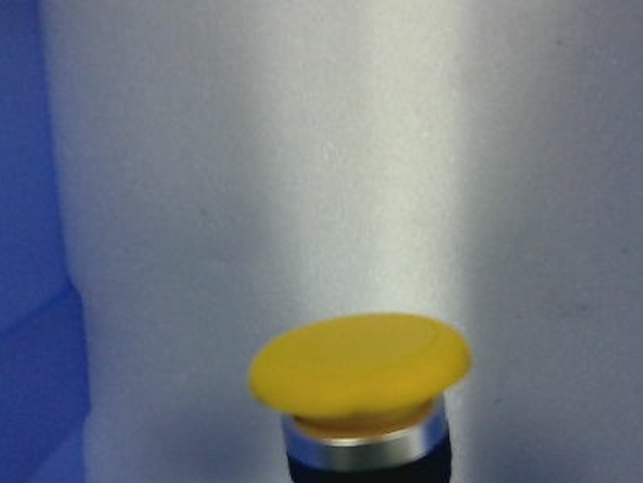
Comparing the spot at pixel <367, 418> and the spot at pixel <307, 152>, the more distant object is the spot at pixel <307, 152>.
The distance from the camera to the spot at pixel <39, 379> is 17.4 centimeters.
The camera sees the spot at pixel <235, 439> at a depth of 19.7 centimeters.
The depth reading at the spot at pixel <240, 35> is 18.0 centimeters.
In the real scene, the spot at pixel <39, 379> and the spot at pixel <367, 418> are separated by 8.2 centimeters, point to point.
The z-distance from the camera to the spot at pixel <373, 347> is 15.3 centimeters.
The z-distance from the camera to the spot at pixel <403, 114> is 18.2 centimeters.
